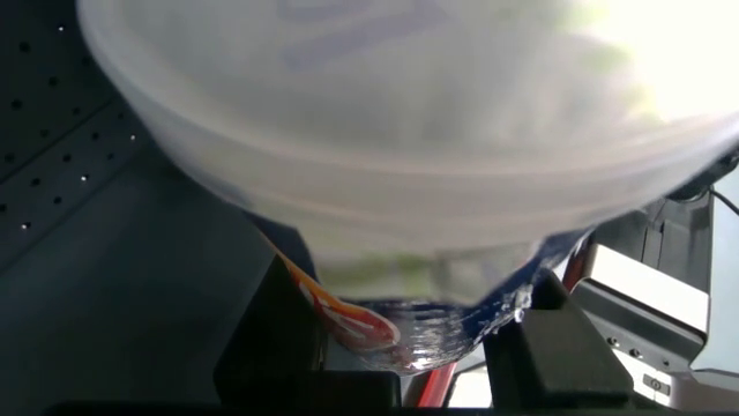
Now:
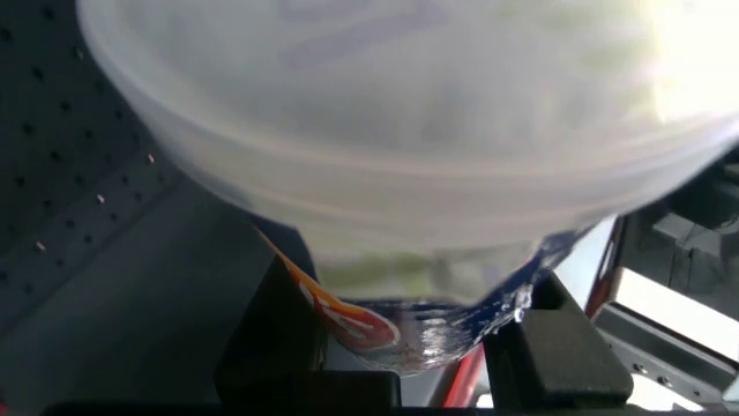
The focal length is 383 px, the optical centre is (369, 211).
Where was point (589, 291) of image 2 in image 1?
[565, 268]
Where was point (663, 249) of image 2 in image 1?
[636, 224]
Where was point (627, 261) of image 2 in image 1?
[601, 238]
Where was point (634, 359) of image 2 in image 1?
[608, 334]
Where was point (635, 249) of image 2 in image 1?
[610, 225]
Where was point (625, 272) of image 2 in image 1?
[599, 248]
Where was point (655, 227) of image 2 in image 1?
hidden
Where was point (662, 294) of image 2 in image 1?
[635, 268]
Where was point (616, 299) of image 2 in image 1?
[590, 276]
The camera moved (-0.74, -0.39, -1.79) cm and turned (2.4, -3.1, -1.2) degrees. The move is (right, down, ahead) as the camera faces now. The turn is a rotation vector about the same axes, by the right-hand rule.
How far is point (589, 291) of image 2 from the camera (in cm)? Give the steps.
Same point in image 1: (565, 268)
Lens distortion: small
Without the rotation = (565, 268) rotated by (-2.4, 3.1, 1.2) degrees = (592, 291)
Disparity in x = 592 − 589 = 3 px, too small to triangulate
Estimated depth ≈ 47.3 cm
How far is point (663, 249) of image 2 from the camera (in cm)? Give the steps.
Same point in image 1: (636, 224)
Lens distortion: small
Without the rotation = (636, 224) rotated by (-2.4, 3.1, 1.2) degrees = (668, 247)
Disparity in x = 668 − 663 = 5 px, too small to triangulate
Estimated depth ≈ 50.0 cm
